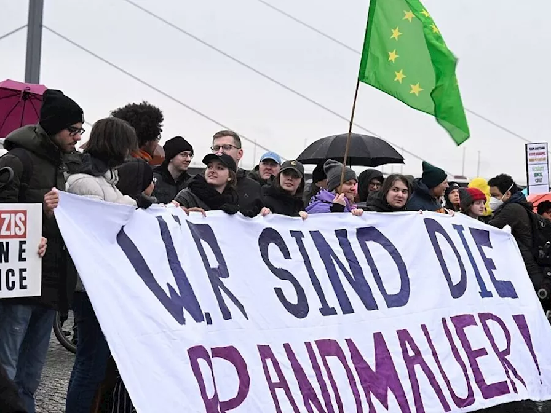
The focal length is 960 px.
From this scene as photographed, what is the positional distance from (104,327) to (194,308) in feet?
1.87

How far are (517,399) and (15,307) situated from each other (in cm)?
354

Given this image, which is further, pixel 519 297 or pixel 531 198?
pixel 531 198

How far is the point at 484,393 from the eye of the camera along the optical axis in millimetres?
6437

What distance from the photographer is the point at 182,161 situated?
7170 millimetres

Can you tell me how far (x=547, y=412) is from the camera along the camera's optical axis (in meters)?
7.57

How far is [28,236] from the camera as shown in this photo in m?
4.78

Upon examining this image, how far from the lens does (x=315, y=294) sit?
5.87 meters

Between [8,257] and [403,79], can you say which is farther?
[403,79]

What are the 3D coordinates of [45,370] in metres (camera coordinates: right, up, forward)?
(-1.89, -1.36, 8.03)

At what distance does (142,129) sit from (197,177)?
807mm

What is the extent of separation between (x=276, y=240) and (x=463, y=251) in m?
1.80

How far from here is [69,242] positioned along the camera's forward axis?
4.97 m

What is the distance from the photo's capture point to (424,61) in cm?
711

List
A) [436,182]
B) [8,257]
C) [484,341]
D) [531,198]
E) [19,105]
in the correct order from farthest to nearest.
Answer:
[531,198]
[19,105]
[436,182]
[484,341]
[8,257]

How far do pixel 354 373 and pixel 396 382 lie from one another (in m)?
0.36

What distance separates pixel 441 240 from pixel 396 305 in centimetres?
89

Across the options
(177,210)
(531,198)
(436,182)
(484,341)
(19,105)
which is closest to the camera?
(177,210)

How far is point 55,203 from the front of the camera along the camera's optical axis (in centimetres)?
499

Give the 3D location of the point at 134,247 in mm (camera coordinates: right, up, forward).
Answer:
(-757, -220, 5207)

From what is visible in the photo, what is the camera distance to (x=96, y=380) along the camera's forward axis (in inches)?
211

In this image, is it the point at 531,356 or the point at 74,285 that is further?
the point at 531,356

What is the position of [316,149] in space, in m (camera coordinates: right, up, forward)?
(0.49, 0.68, 11.50)
